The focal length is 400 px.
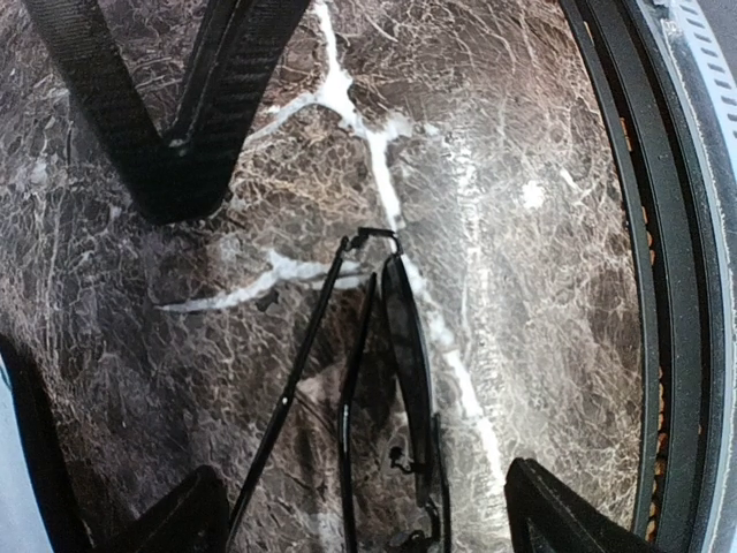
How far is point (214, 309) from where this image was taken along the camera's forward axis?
0.127 m

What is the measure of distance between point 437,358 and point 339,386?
3.3 cm

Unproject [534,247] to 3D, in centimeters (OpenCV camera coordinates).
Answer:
(6.3, -1.1, 13.1)

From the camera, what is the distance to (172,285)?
0.416ft

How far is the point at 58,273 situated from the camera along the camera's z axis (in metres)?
0.126

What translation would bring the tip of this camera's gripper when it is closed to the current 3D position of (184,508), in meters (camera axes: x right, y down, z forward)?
(-0.041, -0.003, -0.022)

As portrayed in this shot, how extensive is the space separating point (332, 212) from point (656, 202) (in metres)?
0.137

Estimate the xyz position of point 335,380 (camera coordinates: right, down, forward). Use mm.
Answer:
(-7, 33, 126)

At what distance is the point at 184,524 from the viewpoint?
0.218ft

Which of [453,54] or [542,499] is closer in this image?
[542,499]

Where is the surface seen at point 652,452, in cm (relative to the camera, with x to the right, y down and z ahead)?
(12.5, 7.4, 12.5)

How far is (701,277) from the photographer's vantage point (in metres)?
0.132

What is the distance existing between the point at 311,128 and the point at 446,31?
0.235ft

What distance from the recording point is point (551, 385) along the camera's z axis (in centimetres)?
12.7

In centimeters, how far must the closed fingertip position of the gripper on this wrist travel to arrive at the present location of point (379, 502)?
3.8

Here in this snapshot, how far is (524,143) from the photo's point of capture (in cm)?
13.5

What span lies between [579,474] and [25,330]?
23.1cm

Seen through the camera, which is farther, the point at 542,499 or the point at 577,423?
the point at 577,423

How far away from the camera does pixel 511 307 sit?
0.129 meters

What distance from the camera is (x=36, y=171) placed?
12.9 cm

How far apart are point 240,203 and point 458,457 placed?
0.116 m

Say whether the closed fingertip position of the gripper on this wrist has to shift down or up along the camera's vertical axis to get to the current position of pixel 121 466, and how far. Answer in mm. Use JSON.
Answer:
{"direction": "down", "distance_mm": 17}

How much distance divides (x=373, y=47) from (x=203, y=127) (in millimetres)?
102

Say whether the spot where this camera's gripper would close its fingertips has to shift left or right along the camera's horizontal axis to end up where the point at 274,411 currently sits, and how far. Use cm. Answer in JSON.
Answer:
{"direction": "left", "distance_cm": 3.0}

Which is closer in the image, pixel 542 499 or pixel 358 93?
pixel 542 499
